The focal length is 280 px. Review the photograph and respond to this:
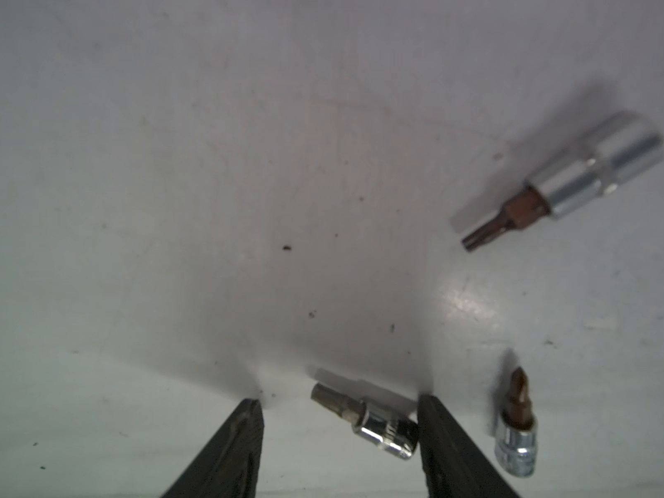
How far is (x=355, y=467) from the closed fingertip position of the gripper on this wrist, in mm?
39

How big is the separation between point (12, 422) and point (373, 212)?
0.537 ft

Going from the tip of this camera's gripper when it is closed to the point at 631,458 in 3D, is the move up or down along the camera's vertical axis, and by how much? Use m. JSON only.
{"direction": "down", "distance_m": 0.021}

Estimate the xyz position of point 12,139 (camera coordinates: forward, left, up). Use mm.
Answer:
(62, 74, 24)

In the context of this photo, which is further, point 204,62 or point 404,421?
point 404,421

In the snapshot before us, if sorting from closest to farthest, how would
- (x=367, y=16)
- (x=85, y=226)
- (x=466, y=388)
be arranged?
(x=367, y=16) → (x=85, y=226) → (x=466, y=388)

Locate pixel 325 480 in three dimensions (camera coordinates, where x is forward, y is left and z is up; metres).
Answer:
(0.118, 0.003, -0.091)

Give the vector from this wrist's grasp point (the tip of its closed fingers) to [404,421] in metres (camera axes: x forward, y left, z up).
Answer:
(0.002, -0.027, -0.006)

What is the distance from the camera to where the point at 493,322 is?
0.080 meters

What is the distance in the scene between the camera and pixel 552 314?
7.8 centimetres

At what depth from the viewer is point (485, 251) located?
0.232 ft

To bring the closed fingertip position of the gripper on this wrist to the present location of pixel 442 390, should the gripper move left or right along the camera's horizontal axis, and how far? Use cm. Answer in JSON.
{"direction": "right", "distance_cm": 3.8}

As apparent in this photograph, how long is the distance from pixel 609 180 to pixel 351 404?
87mm

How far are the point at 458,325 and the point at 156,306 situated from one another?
8.9cm

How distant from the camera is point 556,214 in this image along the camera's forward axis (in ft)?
0.198

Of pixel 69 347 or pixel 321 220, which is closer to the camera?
pixel 321 220

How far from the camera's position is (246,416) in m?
0.083

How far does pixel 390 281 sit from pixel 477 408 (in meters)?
0.057

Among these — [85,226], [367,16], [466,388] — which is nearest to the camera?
[367,16]

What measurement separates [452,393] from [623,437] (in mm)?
64

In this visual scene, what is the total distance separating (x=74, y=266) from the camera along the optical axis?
0.251 feet

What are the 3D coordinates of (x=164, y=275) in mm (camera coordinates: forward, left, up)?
(77, 47, -7)

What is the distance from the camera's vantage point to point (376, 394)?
95mm

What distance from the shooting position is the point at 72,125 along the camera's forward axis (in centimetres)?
6.0

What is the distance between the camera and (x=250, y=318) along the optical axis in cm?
8.3

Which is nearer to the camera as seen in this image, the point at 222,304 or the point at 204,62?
the point at 204,62

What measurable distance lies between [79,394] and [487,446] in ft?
0.499
